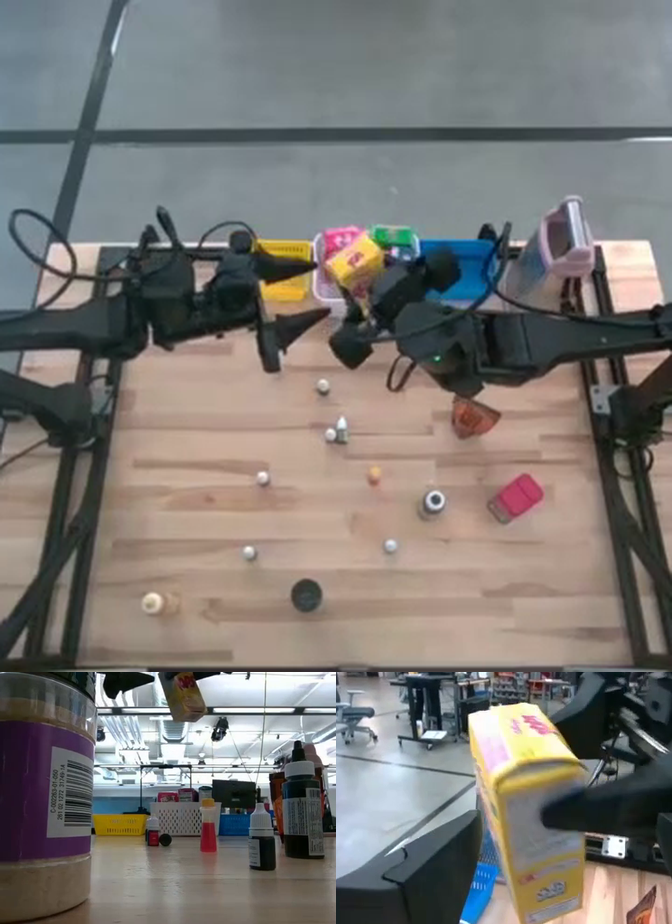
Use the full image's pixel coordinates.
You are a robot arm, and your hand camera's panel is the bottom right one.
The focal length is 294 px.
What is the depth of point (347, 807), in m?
2.47
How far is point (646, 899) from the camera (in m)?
0.40
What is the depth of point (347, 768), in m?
3.26
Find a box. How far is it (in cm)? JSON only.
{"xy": [523, 815], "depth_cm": 12.5}
